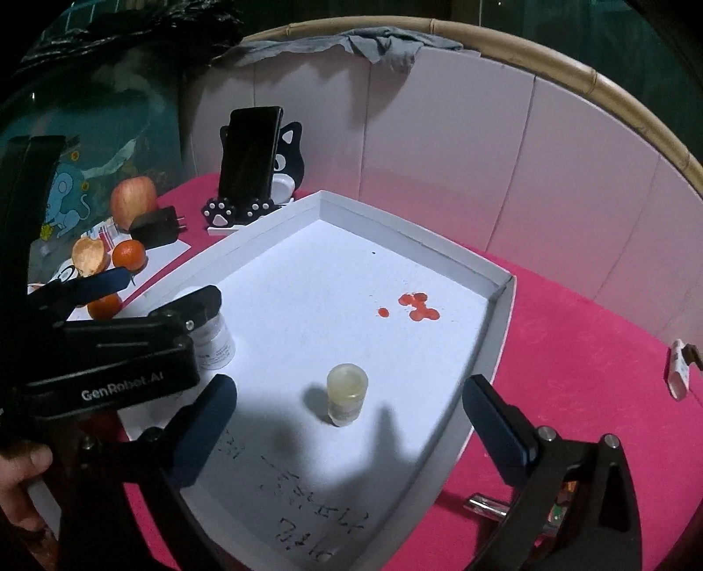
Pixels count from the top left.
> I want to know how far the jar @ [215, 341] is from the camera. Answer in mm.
173 millimeters
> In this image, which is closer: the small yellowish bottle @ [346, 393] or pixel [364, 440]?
the small yellowish bottle @ [346, 393]
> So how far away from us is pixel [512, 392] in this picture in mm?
187 millimeters
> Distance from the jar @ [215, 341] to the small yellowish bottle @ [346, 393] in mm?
106 millimeters
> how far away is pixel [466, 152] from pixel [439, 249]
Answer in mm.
129 millimeters
